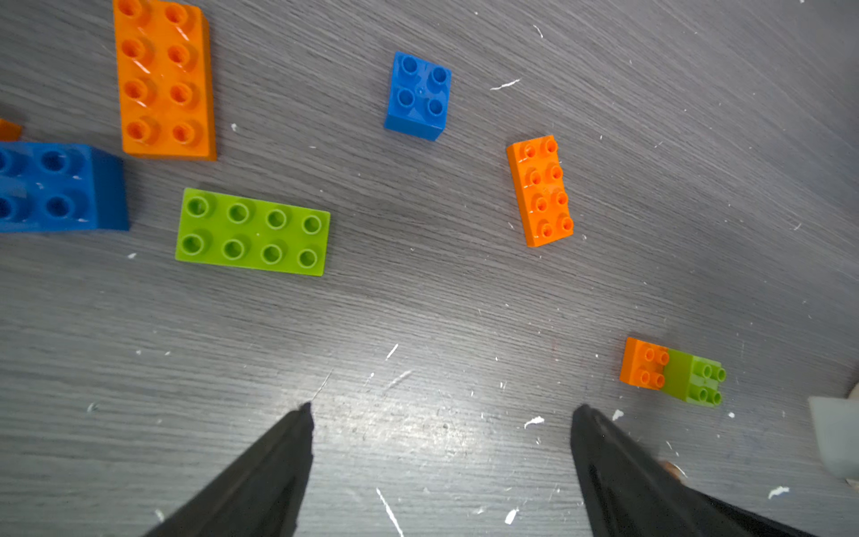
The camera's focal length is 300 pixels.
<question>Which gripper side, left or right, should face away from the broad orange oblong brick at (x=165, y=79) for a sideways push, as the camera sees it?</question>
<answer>Right</answer>
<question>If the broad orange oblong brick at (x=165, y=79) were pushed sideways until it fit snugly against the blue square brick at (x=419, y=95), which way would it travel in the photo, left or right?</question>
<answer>Right</answer>
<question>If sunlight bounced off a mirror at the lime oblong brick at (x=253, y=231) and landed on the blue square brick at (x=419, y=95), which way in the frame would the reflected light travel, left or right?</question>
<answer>Right</answer>
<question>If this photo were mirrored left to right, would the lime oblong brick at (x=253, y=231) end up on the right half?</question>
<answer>Yes</answer>
